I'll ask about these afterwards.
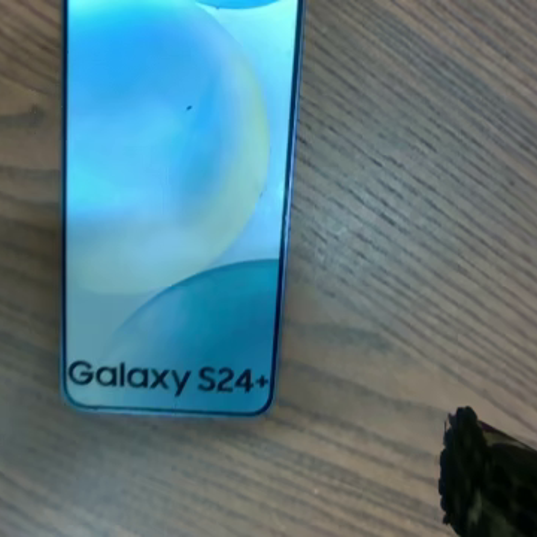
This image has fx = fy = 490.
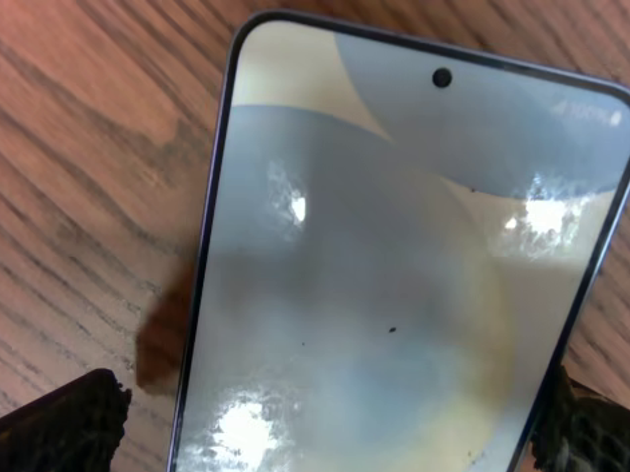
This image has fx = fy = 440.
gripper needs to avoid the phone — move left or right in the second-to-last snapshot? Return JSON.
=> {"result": "right"}
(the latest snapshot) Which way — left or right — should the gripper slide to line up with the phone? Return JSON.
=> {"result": "right"}
